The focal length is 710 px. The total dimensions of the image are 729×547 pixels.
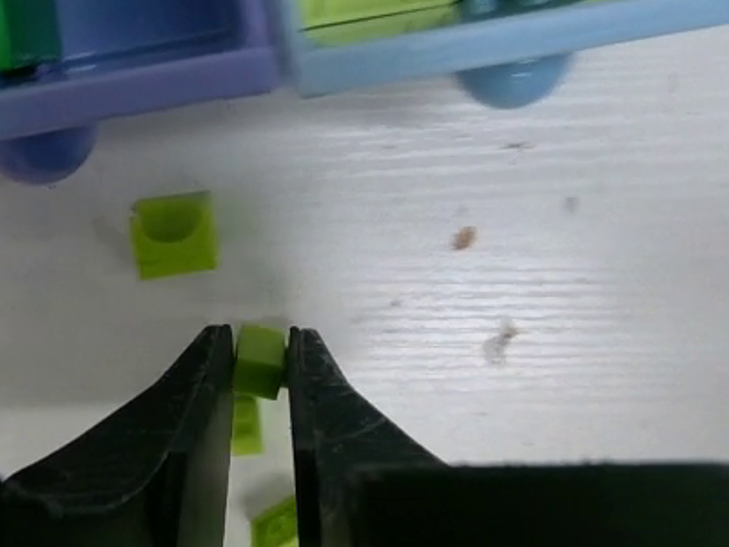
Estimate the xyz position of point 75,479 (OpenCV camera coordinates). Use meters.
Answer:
(-0.030, 0.021, 0.070)

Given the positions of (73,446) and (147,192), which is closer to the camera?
(73,446)

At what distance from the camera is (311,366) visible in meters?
0.117

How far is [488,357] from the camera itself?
170 mm

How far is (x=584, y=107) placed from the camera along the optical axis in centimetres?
15.4

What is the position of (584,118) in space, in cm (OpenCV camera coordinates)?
(4.6, -3.3, 15.5)

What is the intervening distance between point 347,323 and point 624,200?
0.219 ft

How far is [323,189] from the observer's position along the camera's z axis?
150mm

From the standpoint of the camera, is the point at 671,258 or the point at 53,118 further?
the point at 671,258

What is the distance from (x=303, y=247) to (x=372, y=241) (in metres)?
0.015

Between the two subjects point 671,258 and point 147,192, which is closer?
point 147,192

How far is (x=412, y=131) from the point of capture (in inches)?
5.88

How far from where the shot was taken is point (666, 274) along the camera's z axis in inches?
6.70

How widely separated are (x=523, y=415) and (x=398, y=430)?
0.303 ft

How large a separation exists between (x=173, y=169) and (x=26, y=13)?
1.69 inches

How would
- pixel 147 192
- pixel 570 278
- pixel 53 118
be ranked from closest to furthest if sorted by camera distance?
pixel 53 118, pixel 147 192, pixel 570 278

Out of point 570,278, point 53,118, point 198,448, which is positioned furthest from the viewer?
point 570,278

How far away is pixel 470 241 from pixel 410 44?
3.67 inches

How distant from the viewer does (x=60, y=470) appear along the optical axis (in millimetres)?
73

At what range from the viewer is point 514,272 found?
0.164 m

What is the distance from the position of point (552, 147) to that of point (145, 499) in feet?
0.394

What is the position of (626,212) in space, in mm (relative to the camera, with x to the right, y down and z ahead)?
(57, -13, 163)

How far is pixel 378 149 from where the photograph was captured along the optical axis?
0.490 feet
